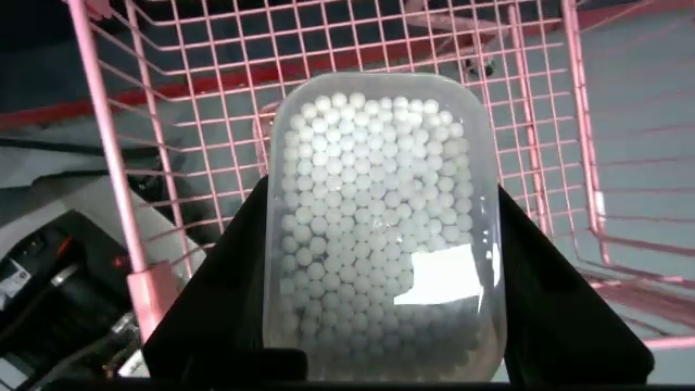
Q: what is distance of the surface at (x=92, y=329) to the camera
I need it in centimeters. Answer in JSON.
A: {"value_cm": 69.4}
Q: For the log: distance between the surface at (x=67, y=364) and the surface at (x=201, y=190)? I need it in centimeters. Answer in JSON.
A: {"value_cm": 41.0}
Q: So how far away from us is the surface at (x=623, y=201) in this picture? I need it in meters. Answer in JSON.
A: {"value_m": 0.989}
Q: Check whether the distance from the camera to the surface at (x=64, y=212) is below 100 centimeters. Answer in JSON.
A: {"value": true}
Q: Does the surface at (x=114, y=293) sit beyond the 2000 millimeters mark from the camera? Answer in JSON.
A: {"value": false}
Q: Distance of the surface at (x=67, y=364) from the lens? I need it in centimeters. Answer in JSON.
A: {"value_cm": 65.3}
